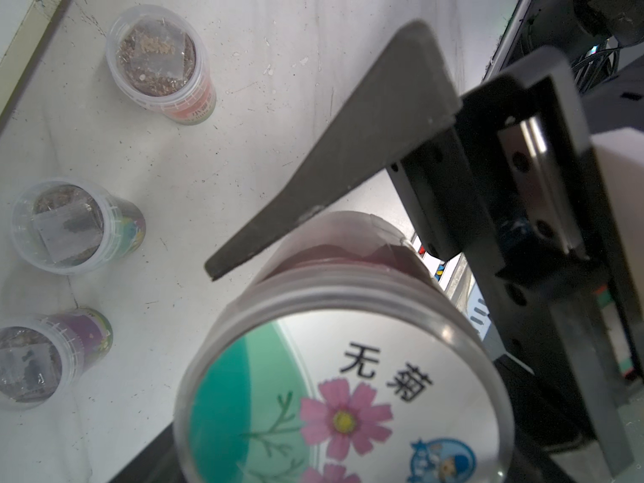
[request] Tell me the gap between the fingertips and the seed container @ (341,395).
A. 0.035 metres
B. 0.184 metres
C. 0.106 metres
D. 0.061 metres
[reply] A
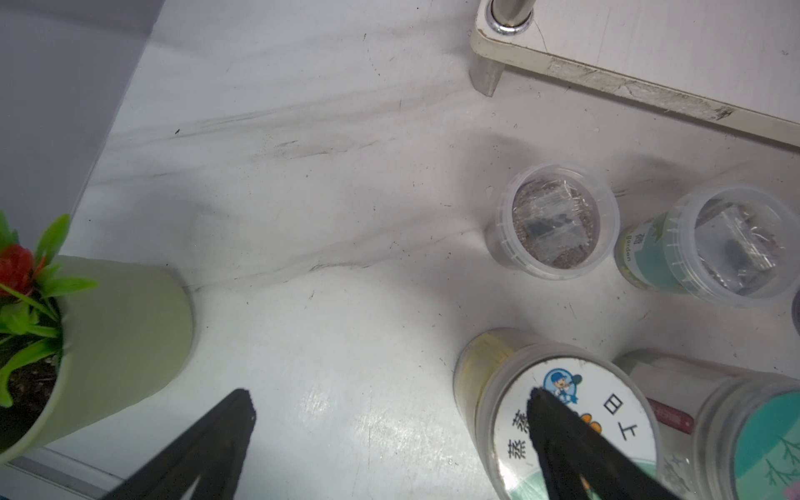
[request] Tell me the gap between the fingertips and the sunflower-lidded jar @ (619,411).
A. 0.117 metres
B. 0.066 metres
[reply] A
